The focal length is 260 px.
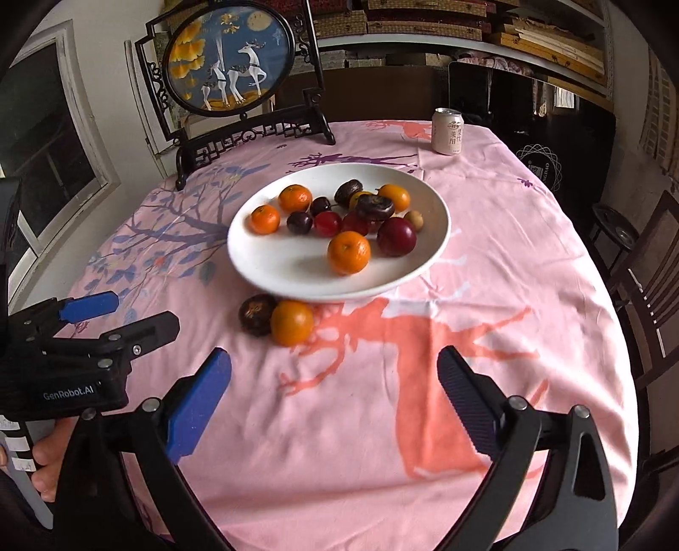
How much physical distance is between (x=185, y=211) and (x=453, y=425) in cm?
52.0

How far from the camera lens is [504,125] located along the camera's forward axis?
6.440 ft

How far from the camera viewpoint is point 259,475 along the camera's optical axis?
0.476ft

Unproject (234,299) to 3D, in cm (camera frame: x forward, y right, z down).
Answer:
(26.5, -10.8, 2.3)

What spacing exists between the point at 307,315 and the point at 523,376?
19.0 centimetres

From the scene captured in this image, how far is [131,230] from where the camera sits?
1.406ft

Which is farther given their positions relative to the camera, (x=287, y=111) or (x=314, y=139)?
(x=314, y=139)

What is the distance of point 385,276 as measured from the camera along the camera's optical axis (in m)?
0.25

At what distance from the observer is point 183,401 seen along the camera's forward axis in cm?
6.8

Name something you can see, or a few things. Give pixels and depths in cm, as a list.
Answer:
- plum [397,236]: 24.8 cm
- round table [531,296]: 21.1 cm
- white plate [272,271]: 27.3 cm

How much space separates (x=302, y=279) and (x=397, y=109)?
3.633ft

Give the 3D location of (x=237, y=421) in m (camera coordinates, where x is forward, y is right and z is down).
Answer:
(0.176, -0.079, 0.117)

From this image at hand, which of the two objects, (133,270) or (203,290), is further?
(133,270)

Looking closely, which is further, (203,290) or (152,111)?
(152,111)

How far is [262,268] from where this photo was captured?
274 millimetres

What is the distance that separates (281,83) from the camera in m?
0.47

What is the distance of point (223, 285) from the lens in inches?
11.04

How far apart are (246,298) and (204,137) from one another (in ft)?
1.61
